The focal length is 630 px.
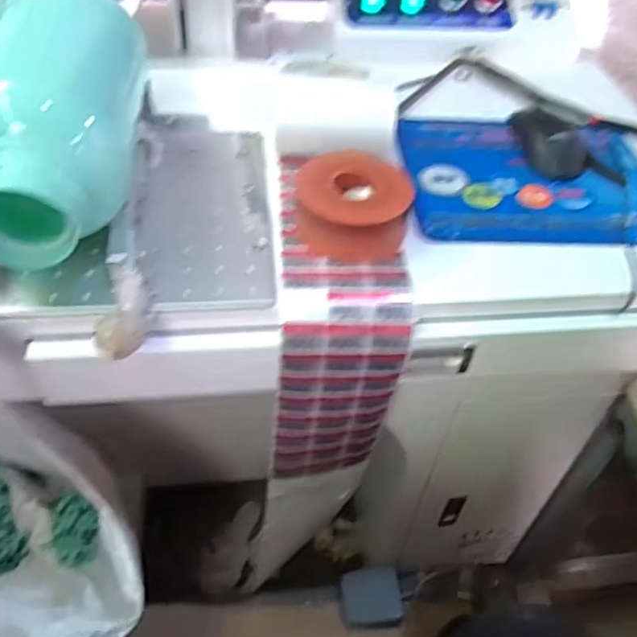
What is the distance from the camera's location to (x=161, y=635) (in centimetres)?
83.5

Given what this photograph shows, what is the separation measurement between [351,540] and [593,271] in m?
0.709

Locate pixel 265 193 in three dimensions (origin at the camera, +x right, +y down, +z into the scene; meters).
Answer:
(-0.049, -0.117, 0.594)

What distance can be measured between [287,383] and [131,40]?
1.097 ft

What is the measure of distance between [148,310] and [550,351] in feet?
1.175

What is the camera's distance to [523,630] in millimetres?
424

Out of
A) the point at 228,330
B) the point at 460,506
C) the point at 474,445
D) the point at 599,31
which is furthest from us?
the point at 599,31

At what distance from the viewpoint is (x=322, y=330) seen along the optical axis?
50.6 cm

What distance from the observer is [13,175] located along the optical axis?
415mm

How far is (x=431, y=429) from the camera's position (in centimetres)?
65.6

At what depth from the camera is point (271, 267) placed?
1.720ft

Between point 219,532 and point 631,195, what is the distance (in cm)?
83.1

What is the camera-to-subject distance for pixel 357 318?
1.667ft

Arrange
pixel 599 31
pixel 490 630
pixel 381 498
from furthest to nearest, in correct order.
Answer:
pixel 599 31 > pixel 381 498 > pixel 490 630

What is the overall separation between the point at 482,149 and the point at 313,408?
13.10 inches

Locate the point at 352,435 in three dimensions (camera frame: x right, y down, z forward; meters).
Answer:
(0.033, 0.113, 0.611)

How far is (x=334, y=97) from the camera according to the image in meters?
0.680

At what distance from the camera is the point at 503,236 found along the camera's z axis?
0.570 meters

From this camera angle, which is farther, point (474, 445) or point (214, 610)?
point (214, 610)

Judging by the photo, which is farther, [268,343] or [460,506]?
[460,506]

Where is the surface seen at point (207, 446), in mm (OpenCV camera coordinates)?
(-189, 218, 1076)

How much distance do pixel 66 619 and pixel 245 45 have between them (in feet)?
2.220

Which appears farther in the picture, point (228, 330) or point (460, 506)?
point (460, 506)
